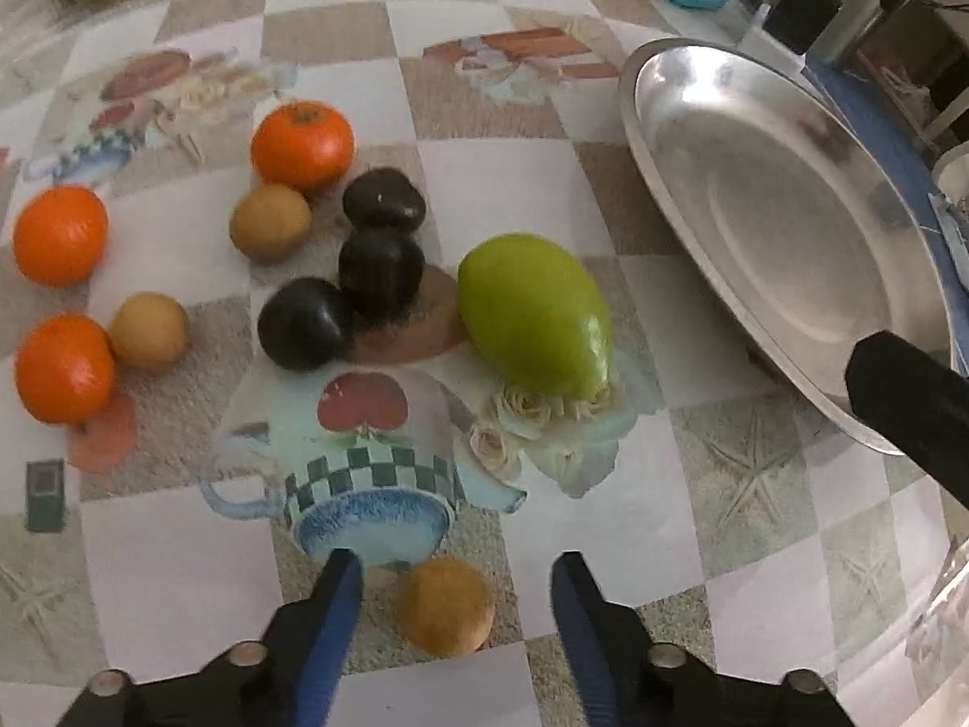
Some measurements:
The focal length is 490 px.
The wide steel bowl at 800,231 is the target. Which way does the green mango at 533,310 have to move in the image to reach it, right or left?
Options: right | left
right
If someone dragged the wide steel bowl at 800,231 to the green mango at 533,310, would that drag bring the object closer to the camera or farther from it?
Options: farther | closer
closer
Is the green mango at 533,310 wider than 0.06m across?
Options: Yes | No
No
